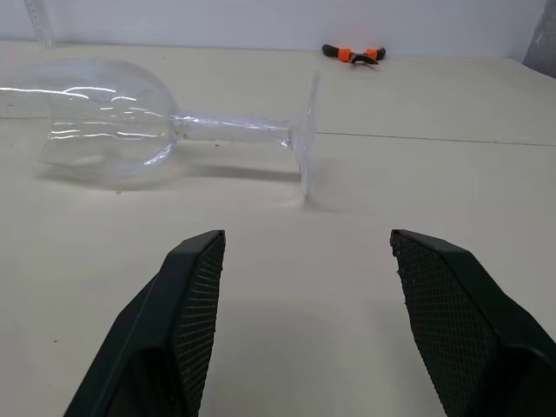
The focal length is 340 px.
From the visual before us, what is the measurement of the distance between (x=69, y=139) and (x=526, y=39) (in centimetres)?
69.0

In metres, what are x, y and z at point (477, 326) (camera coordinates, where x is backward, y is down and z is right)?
(-0.062, 0.021, 0.037)

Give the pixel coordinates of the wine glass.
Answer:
[113, 122]

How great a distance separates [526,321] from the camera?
6.0 centimetres

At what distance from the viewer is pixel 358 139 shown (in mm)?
283

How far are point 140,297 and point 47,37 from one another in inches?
25.53

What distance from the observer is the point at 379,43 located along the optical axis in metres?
0.554

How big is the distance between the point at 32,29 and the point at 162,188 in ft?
1.717

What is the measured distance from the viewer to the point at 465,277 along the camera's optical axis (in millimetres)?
69

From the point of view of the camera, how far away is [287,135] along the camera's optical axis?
244mm

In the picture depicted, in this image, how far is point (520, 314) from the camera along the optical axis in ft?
0.202

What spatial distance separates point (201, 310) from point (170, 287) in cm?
1.0

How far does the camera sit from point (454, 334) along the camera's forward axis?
6.8 cm

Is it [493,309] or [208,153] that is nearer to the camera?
[493,309]

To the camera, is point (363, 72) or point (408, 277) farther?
point (363, 72)

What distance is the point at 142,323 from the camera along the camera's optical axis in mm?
61

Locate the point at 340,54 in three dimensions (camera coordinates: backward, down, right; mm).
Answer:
(-517, -233, 103)

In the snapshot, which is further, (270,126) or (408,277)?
(270,126)
